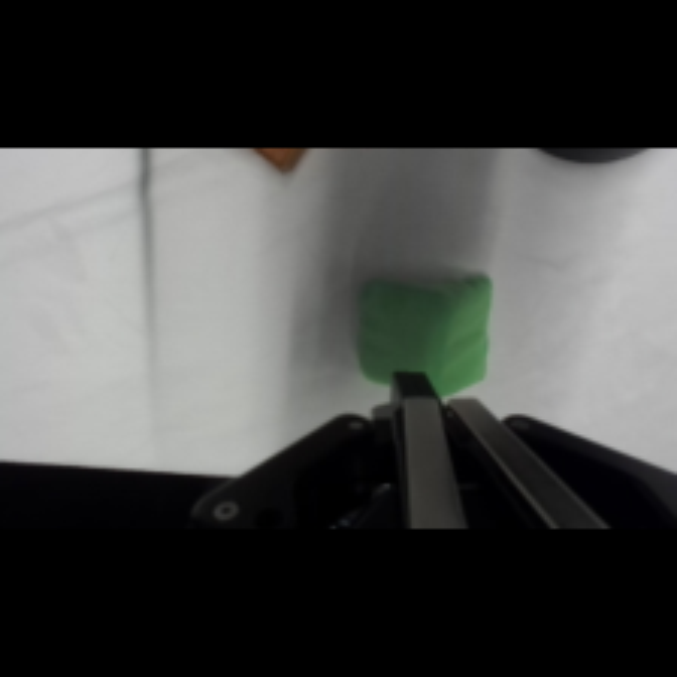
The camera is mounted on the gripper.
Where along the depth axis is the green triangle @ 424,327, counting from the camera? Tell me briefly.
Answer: The range from the camera to the green triangle @ 424,327 is 24 centimeters.
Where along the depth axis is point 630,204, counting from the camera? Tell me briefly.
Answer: The range from the camera to point 630,204 is 27 centimeters.
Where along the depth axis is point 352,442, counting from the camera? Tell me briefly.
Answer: The range from the camera to point 352,442 is 10 centimeters.
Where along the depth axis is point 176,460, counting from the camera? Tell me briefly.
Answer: The range from the camera to point 176,460 is 32 centimeters.
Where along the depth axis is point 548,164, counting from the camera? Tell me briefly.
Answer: The range from the camera to point 548,164 is 26 centimeters.
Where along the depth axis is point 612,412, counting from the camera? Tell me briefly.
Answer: The range from the camera to point 612,412 is 32 centimeters.
